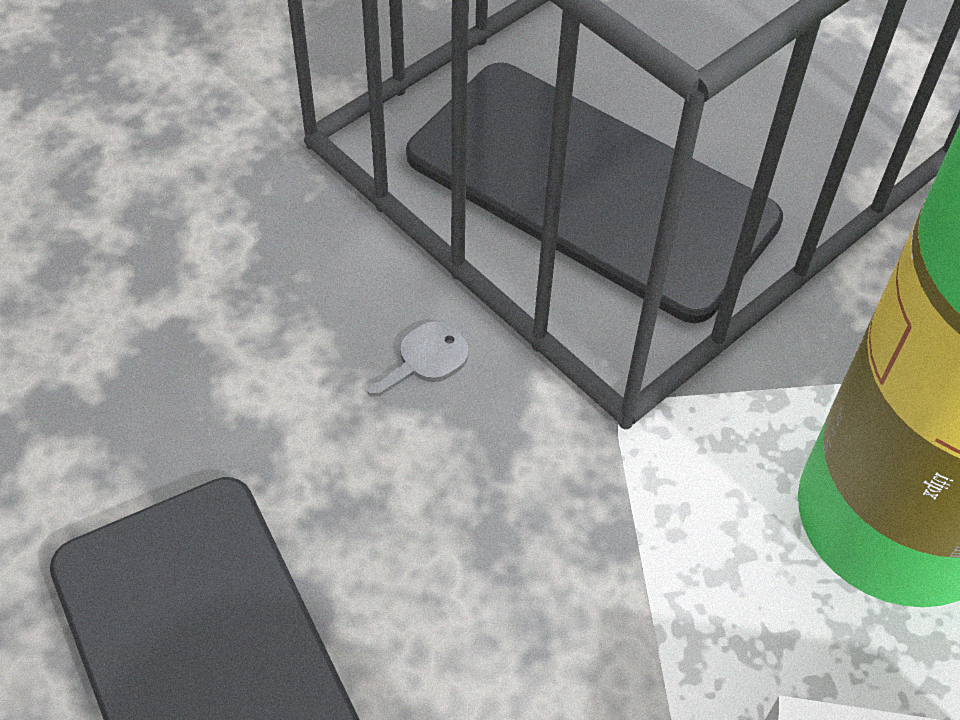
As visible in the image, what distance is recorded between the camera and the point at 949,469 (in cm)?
38.7

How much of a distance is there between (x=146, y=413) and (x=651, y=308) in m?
0.20

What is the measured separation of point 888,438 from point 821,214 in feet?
0.42

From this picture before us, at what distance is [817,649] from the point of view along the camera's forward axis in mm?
450

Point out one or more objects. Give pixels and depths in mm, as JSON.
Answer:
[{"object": "phone", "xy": [594, 189], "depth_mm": 554}]

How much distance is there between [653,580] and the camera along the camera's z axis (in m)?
0.46

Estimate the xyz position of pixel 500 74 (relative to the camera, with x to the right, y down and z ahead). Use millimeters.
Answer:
(9, -129, 592)

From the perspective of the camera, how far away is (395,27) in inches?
22.10

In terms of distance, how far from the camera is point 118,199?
557mm

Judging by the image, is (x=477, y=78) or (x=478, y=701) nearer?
(x=478, y=701)

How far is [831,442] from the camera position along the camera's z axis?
439 millimetres

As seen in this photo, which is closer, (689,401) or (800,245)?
(689,401)

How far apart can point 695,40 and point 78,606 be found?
376mm

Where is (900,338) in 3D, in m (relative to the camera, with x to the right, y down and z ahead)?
(0.120, -0.006, 0.375)

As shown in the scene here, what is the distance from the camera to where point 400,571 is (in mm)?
464

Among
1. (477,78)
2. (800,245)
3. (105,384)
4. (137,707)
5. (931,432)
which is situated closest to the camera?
(931,432)

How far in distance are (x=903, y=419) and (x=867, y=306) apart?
154mm

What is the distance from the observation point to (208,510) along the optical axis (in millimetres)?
466
